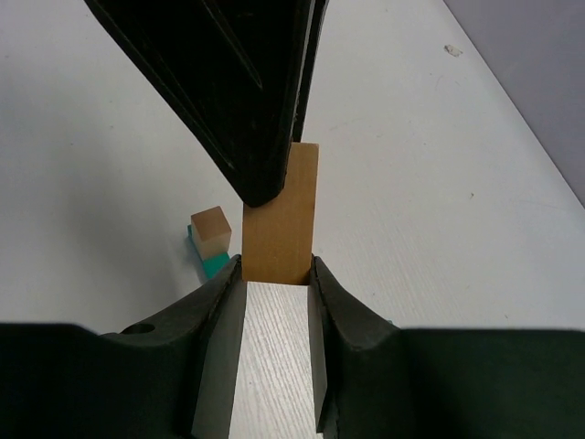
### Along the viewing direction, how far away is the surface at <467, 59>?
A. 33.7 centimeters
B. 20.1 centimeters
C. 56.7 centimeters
C.

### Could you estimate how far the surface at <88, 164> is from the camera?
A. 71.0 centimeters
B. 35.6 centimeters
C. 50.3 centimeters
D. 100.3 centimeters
B.

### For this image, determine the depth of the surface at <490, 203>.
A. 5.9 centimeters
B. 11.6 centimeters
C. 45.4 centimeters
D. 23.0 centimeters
C.

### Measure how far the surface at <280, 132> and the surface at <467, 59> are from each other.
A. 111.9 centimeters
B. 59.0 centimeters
B.

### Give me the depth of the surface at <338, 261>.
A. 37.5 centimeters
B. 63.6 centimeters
A.

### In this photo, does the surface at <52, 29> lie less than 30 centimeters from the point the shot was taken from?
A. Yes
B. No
B.

